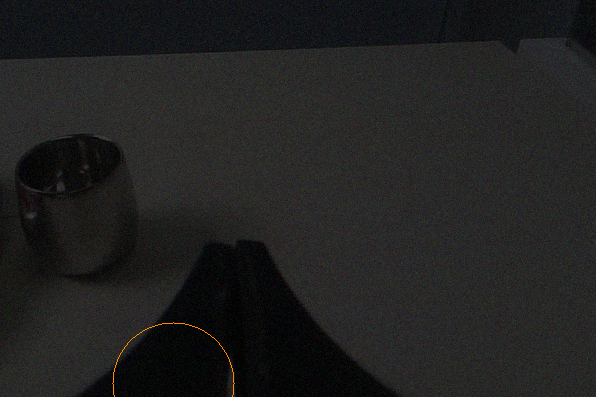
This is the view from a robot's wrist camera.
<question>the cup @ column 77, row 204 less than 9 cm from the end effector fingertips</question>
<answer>no</answer>
